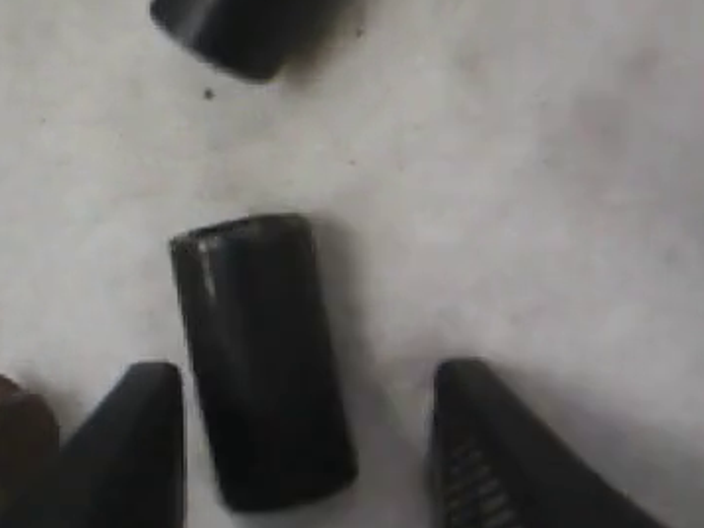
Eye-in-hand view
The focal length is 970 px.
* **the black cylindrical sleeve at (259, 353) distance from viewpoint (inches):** 4.4
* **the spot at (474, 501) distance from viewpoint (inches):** 4.1
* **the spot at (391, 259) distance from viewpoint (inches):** 4.8
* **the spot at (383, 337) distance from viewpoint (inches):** 4.8
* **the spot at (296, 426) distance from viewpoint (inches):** 4.5
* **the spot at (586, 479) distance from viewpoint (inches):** 3.6
